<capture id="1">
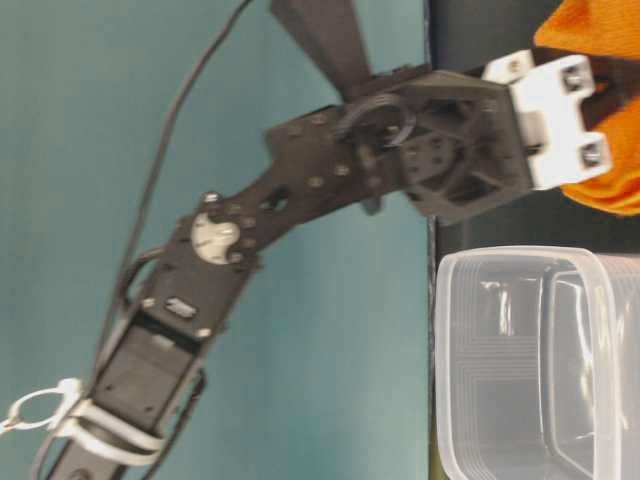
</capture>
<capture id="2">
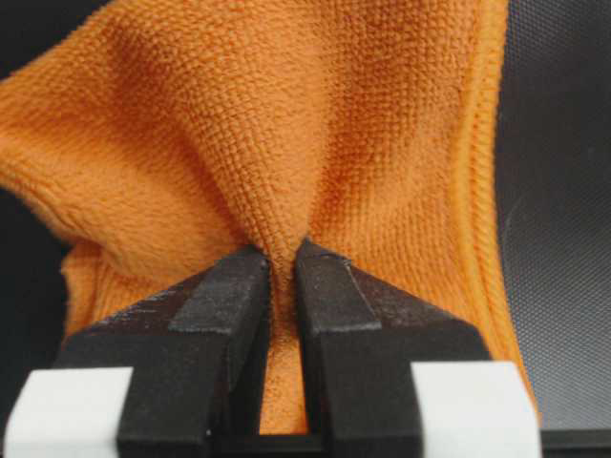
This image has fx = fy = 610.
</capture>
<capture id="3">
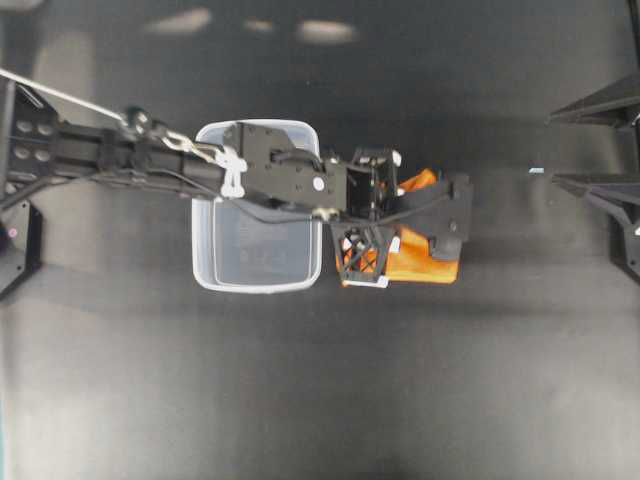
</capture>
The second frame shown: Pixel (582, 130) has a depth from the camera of 0.166 m.
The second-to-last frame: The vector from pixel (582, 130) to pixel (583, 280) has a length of 0.043 m.
